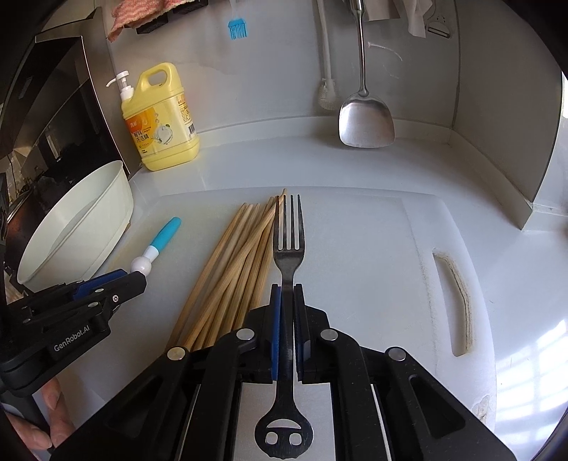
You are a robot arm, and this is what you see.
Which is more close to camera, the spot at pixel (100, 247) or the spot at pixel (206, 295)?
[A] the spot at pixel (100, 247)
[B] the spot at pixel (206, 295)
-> B
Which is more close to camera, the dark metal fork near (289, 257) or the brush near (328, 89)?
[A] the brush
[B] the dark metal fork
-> B
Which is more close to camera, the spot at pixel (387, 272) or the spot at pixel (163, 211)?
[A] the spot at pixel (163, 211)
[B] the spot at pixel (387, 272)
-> B
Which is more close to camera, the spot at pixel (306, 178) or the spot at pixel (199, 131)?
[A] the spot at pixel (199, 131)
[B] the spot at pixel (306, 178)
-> B
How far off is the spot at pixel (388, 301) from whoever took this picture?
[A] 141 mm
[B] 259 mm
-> A
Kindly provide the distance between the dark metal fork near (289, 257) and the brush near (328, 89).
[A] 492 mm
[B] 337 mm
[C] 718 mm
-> B
